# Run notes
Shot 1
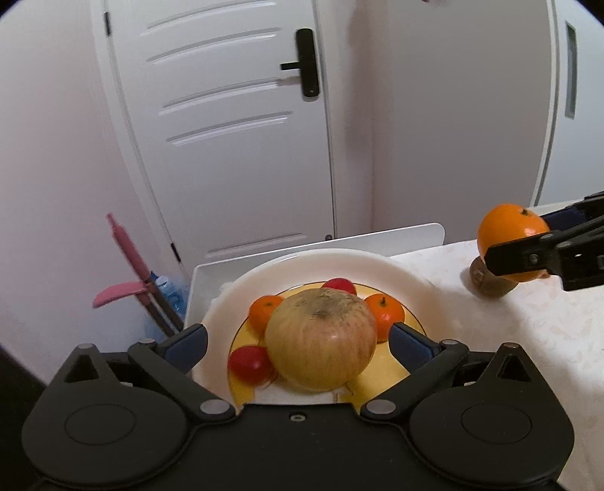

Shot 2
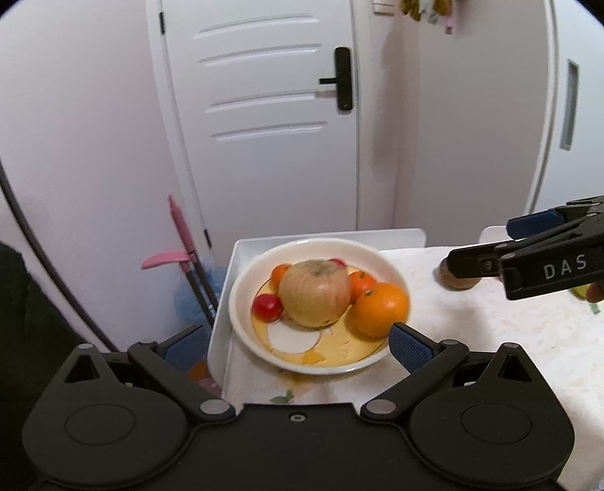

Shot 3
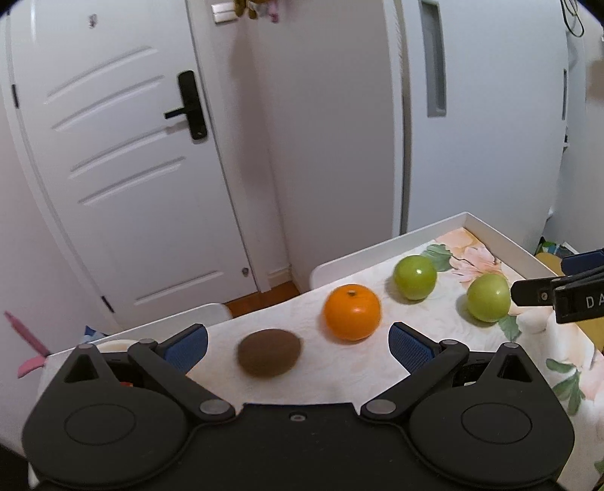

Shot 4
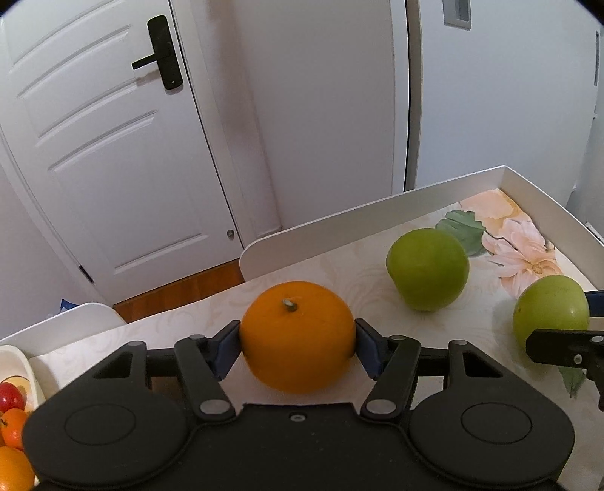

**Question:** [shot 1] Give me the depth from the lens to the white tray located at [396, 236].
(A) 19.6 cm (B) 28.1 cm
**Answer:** B

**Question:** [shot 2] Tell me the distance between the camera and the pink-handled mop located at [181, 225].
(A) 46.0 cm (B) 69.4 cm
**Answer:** A

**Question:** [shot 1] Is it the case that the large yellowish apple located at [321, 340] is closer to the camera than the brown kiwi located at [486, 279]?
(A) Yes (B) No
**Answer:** A

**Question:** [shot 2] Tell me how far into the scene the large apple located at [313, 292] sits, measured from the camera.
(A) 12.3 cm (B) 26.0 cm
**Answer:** B

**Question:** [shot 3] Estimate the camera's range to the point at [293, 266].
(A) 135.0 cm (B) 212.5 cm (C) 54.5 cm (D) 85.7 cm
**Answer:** A

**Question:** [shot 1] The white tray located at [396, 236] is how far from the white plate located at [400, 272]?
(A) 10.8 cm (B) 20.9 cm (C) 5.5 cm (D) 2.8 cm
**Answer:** C

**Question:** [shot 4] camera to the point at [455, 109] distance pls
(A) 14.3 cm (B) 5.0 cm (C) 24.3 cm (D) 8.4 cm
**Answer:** C

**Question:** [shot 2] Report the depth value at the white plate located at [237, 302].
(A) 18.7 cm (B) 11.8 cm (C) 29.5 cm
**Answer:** C

